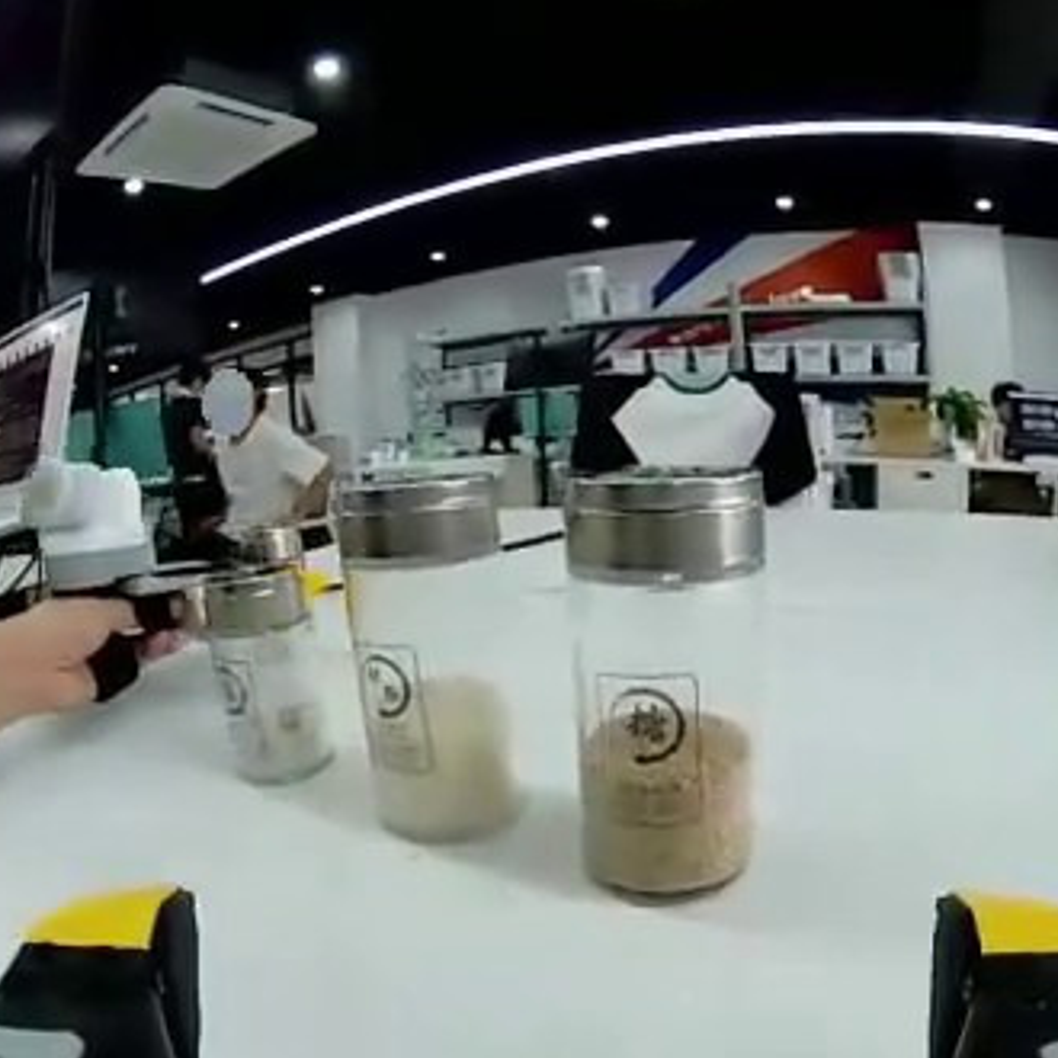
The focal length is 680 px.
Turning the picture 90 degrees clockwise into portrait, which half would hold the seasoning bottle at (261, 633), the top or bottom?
Top
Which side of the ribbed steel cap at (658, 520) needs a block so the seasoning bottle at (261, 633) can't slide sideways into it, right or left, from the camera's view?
Left
